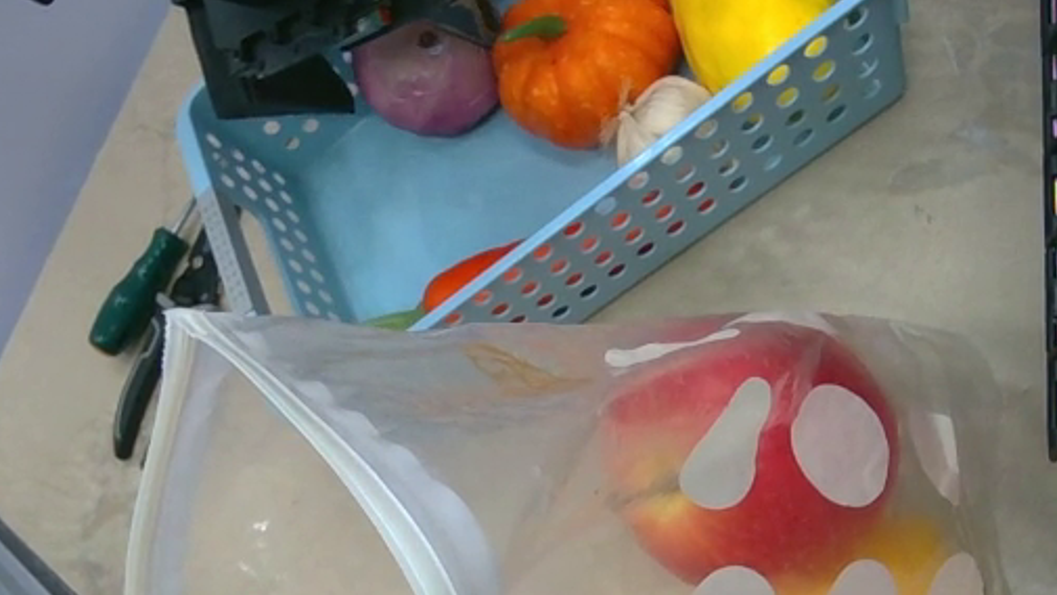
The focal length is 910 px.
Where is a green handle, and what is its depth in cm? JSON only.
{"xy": [130, 306], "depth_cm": 55.9}
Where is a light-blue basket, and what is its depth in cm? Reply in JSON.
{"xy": [377, 202], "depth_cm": 49.5}
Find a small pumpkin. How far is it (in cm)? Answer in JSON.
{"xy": [587, 47], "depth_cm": 38.5}
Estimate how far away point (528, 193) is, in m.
0.444
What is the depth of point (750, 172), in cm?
36.3
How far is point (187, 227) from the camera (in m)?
0.577
